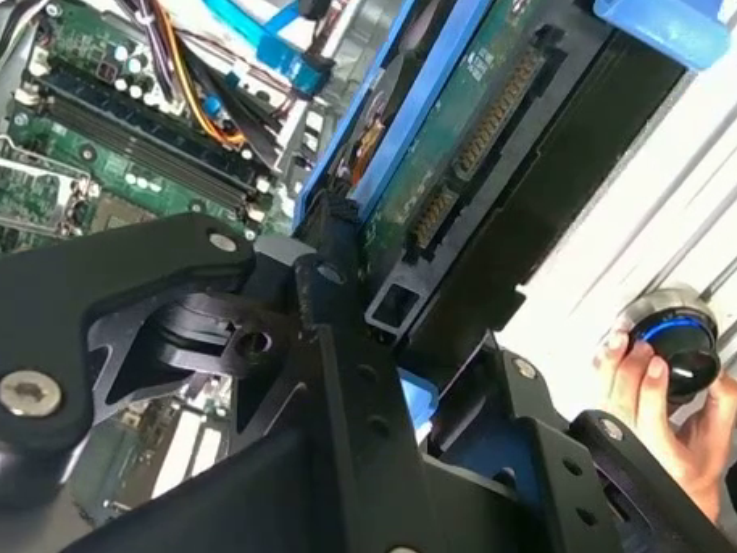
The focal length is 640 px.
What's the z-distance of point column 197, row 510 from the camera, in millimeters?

65 mm.

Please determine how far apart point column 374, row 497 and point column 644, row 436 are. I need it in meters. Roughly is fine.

0.42 m.

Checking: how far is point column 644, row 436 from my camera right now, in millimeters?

440 mm.

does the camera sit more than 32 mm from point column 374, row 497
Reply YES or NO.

YES.

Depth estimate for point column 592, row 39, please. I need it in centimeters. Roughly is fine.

10 cm.

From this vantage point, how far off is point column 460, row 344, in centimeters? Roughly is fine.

13 cm.

